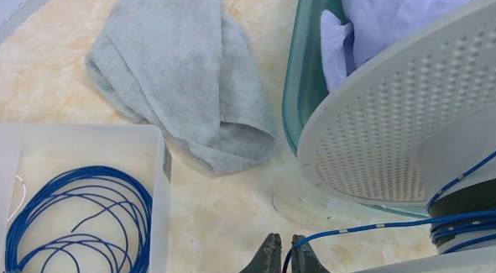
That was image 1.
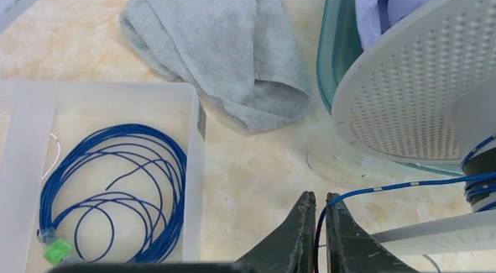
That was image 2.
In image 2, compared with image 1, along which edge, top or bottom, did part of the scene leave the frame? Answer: Top.
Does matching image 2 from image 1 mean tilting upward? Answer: No.
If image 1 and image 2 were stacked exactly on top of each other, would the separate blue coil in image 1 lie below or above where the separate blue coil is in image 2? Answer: Below.
